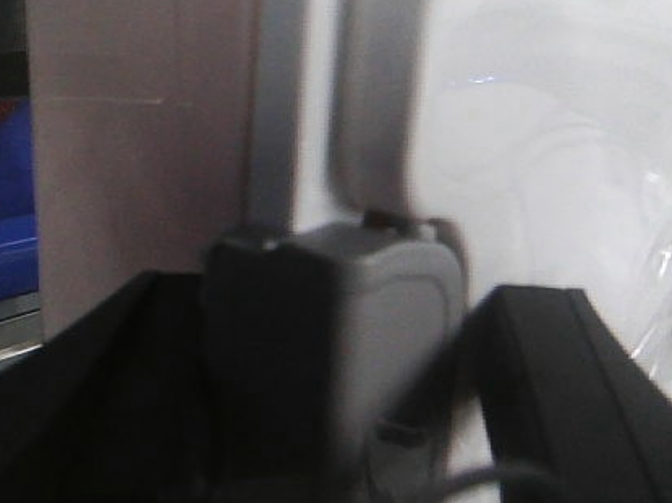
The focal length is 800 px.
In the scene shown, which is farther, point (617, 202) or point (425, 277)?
point (617, 202)

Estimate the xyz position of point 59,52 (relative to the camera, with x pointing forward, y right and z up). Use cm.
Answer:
(12.1, -4.3, 3.1)

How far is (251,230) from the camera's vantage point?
98 millimetres

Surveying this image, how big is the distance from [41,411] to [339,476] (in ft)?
0.124

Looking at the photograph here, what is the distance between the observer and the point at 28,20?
0.129 m

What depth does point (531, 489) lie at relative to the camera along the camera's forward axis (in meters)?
0.081

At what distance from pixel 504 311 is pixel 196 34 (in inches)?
2.04

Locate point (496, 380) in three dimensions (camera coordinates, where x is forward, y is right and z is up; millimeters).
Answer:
(100, 20, -16)

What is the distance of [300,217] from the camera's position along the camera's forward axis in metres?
0.097

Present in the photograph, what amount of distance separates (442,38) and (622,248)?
6.9 centimetres

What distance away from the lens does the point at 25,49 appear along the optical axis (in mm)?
258

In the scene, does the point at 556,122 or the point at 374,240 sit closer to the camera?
the point at 374,240

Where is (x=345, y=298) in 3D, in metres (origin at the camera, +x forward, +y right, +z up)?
(0.087, 0.001, -0.005)

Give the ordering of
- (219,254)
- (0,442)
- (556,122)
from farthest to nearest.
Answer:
(556,122)
(219,254)
(0,442)

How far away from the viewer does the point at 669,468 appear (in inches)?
2.92

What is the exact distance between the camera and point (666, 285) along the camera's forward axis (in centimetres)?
16.3

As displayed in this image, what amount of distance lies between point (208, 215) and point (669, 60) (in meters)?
0.082

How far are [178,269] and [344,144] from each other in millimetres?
33

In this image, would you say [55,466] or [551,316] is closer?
[55,466]

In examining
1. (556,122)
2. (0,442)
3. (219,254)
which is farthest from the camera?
(556,122)

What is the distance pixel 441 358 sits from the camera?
107mm

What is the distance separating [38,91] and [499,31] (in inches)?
3.06

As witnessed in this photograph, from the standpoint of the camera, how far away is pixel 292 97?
0.092 meters
